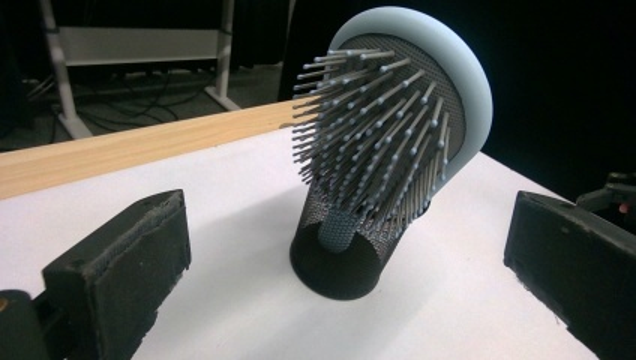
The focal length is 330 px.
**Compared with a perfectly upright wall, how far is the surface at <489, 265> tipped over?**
90 deg

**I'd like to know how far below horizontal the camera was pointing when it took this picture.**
36 deg

